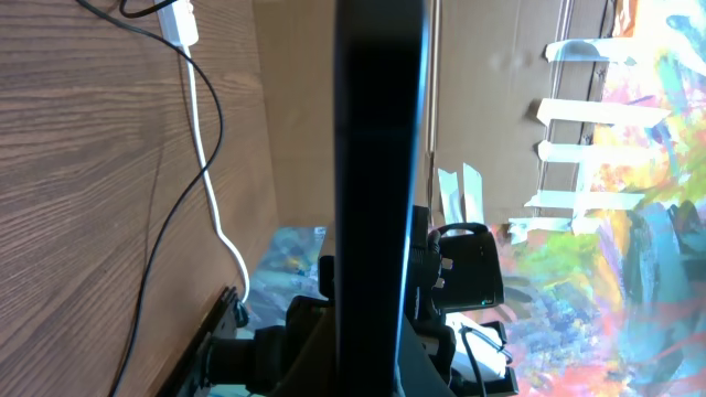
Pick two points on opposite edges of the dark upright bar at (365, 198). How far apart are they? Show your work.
Actual span ≈ 1.0 cm
Endpoints: (335, 198), (412, 198)
Span in pixels = 412 - 335 = 77 px
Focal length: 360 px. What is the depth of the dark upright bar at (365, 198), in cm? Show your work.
Depth = focal length × actual span / span in pixels = 360 × 1.0 / 77 = 4.7 cm
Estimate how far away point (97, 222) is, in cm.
35.4
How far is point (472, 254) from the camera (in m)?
0.267
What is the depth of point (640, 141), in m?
0.947
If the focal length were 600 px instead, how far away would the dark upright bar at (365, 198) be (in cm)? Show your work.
Depth = focal length × actual span / span in pixels = 600 × 1.0 / 77 = 7.8 cm
